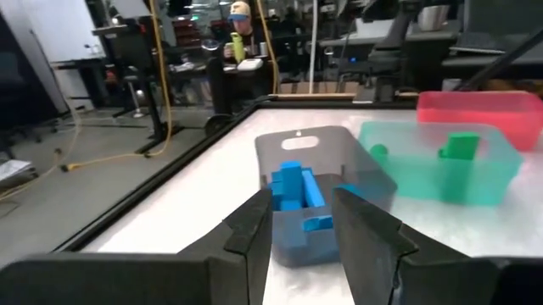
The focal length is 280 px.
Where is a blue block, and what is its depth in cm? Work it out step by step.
Location: (291, 168)
Edges: (290, 161), (294, 199)
Apparent size = sqrt((294 - 290)**2 + (199 - 161)**2) = 38 px
Actual size ~ 4.8 cm
Depth = focal length * actual size / apparent size = 280 * 4.8 / 38 = 35.4 cm
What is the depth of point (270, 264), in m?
0.300
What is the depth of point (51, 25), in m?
3.635
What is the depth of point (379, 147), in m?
0.450
